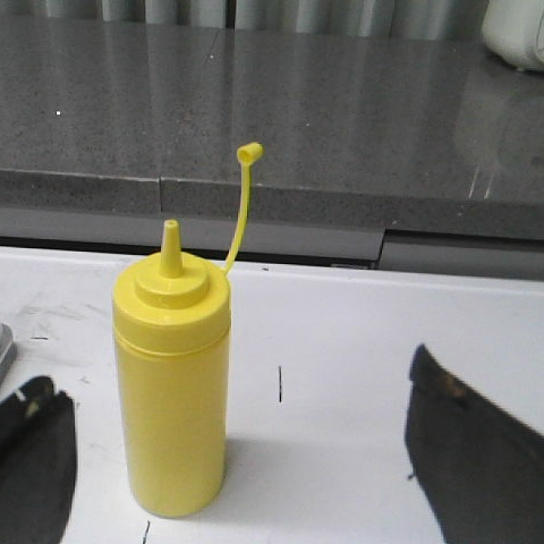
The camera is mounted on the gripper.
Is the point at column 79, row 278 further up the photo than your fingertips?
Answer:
Yes.
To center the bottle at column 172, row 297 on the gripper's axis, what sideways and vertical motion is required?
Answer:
Shift 2.9cm to the left and 4.0cm down.
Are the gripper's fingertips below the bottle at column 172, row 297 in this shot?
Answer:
Yes.
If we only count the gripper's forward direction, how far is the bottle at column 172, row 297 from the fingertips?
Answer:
The bottle at column 172, row 297: 14.5cm.
